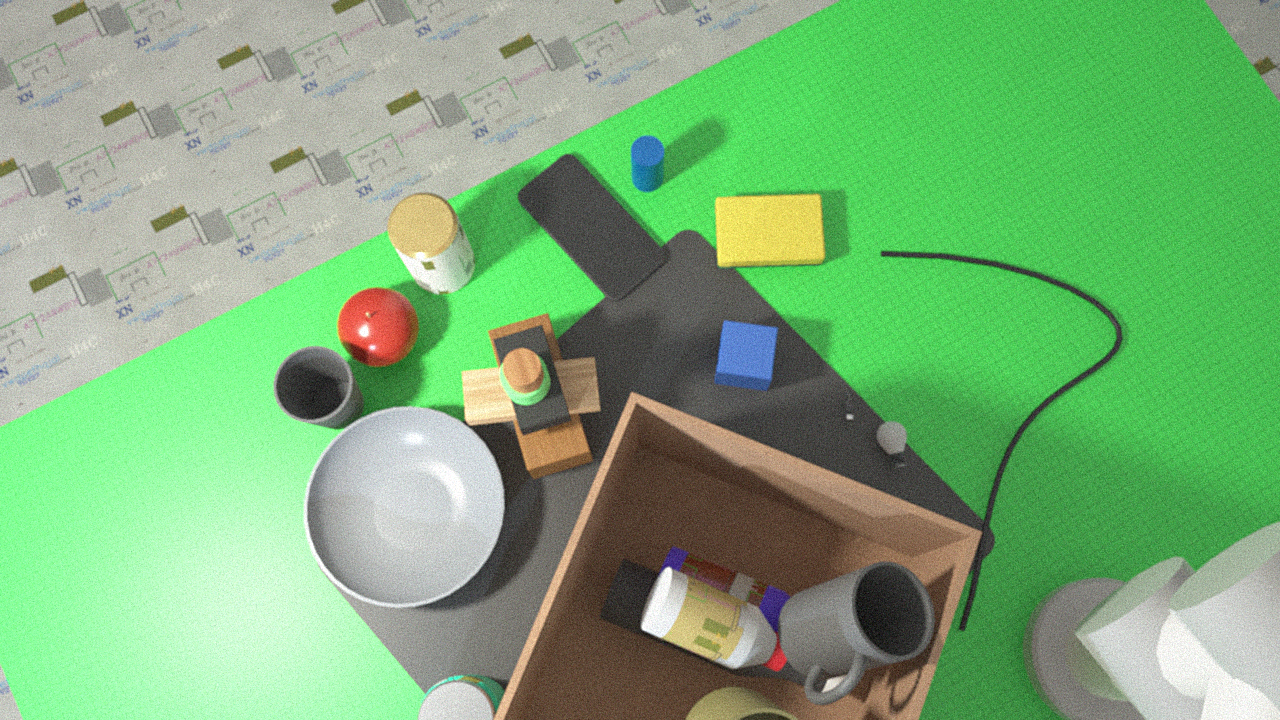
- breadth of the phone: 8 cm
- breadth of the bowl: 19 cm
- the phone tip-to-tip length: 16 cm
